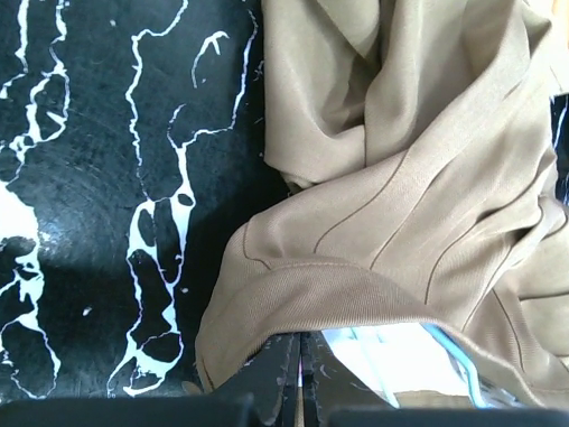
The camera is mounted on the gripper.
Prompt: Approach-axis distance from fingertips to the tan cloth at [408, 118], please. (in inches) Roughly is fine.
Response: around 4 inches

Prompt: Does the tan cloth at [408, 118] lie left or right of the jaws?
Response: right

